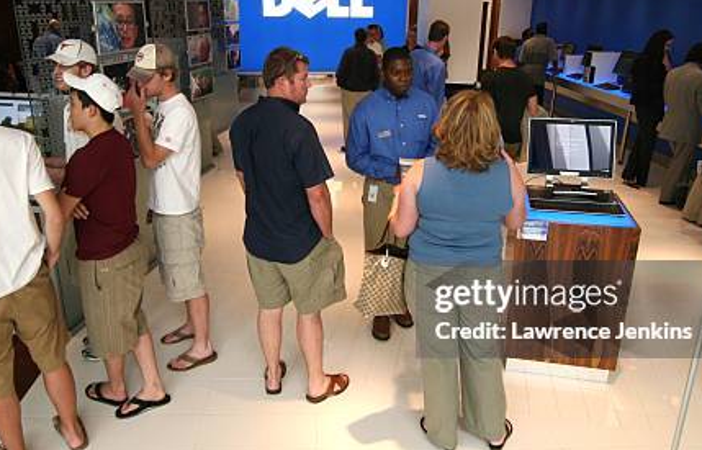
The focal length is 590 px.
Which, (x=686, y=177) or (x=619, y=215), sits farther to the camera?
(x=686, y=177)

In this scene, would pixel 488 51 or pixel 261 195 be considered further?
pixel 488 51

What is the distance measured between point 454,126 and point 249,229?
108cm

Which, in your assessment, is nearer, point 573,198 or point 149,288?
point 573,198

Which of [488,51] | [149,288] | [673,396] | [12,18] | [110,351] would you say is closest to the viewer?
[110,351]

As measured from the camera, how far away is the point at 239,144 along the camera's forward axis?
8.54 ft

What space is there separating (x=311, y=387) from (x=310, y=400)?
6 cm

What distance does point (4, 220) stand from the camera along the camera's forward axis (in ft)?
6.84

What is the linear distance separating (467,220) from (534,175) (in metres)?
1.14

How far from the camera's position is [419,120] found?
335 cm

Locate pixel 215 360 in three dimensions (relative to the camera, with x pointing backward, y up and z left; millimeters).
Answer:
(-3325, -758, 763)

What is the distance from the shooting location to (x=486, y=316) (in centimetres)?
249

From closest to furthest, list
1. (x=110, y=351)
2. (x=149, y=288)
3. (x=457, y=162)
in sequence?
(x=457, y=162) → (x=110, y=351) → (x=149, y=288)

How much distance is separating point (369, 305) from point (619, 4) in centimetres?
785

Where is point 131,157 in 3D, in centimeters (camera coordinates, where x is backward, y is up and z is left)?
(-246, 28, 93)

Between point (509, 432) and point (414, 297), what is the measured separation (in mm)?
824

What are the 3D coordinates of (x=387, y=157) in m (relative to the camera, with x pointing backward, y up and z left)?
(-3.37, 0.38, -0.20)

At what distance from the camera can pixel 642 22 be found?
833 cm

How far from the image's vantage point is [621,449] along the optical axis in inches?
109

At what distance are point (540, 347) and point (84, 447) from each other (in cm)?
231

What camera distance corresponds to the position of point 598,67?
27.4 ft

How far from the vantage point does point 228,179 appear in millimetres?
6703

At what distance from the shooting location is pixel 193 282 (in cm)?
309
